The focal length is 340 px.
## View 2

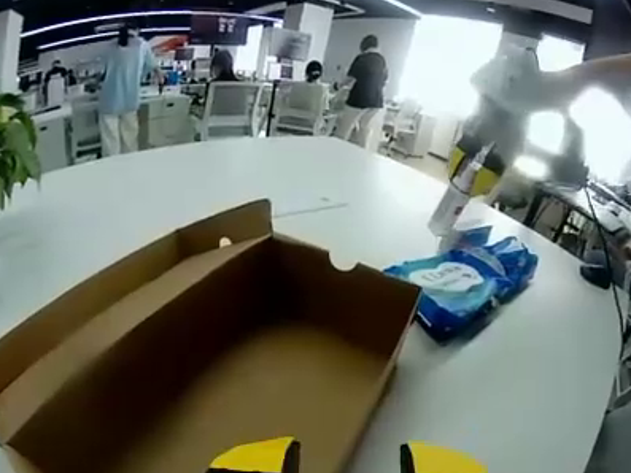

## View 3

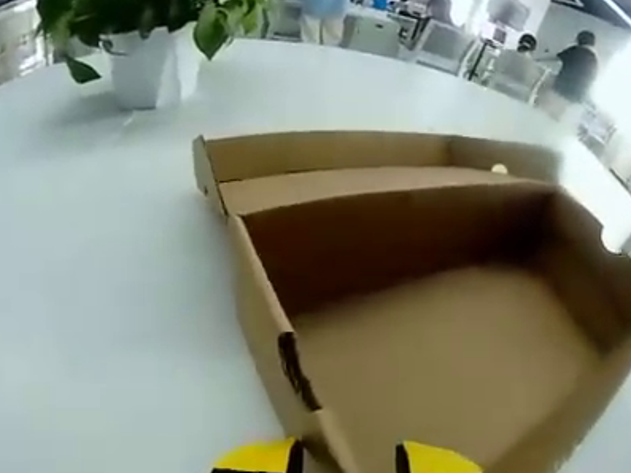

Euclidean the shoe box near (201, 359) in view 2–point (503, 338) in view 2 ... 34.8 cm.
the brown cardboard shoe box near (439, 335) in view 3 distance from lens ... 20.8 cm.
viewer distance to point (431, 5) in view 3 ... 209.2 cm.
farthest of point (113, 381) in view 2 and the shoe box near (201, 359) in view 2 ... The shoe box near (201, 359) in view 2.
